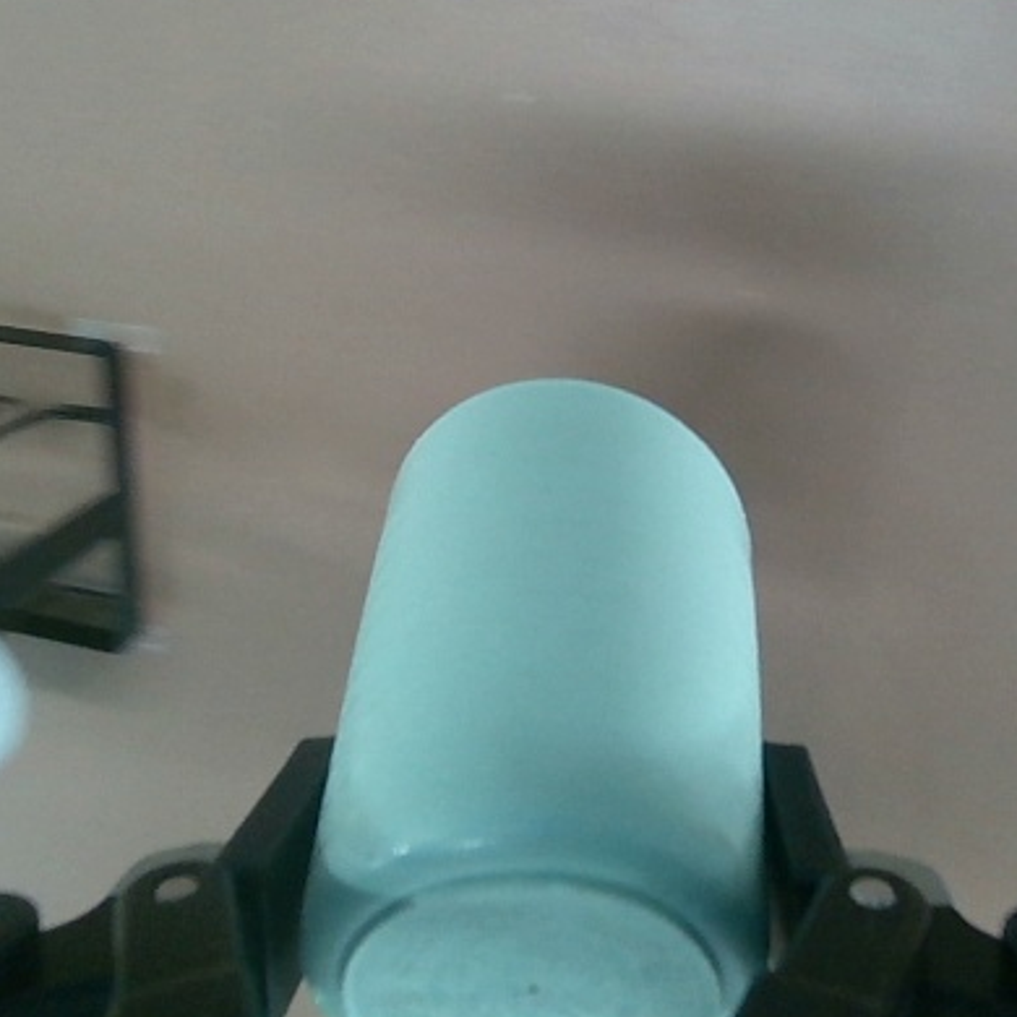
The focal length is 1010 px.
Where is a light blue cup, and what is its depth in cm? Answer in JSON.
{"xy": [535, 874], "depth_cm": 11.2}
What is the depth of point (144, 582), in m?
0.41
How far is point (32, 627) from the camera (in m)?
0.41
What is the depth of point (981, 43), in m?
0.30
